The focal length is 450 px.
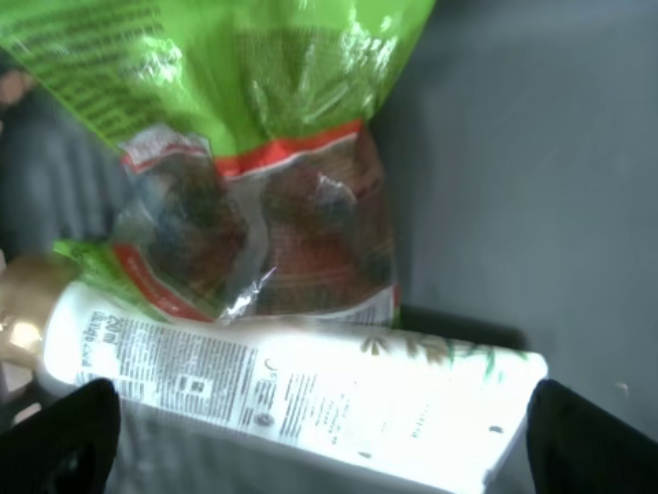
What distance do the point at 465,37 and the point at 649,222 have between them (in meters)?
0.109

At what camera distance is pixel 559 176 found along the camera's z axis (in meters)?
0.189

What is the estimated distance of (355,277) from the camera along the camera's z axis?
0.539 feet

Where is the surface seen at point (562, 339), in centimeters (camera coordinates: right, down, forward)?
(10.2, 4.0, 19.5)

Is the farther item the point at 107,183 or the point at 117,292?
the point at 107,183

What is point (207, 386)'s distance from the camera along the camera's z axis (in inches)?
6.47

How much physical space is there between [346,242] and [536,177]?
0.296 feet

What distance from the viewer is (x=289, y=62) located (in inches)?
5.76

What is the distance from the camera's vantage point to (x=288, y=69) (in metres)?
0.147

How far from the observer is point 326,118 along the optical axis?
154 millimetres

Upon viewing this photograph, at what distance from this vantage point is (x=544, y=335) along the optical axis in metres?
0.196

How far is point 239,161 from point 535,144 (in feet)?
0.404

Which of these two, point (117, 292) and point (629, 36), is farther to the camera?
point (629, 36)

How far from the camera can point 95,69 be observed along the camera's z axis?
5.45 inches

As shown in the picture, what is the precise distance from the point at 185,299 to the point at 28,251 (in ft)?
0.304

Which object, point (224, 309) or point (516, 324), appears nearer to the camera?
point (224, 309)

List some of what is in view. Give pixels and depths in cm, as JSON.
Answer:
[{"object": "green bag", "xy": [218, 83], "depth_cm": 14.0}, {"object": "white tube", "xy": [289, 391], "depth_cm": 16.7}]

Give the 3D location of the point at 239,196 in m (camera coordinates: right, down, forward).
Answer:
(-0.032, -0.018, 0.156)
